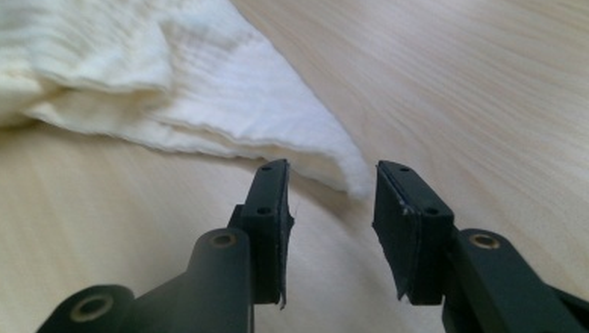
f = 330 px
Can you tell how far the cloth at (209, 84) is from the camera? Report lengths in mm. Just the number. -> 188
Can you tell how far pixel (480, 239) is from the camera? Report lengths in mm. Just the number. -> 69
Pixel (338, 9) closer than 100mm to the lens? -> No
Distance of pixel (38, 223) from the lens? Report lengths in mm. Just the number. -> 153
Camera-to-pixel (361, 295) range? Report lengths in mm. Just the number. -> 124
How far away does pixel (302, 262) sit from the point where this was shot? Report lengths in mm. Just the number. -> 133
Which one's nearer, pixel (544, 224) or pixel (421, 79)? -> pixel (544, 224)
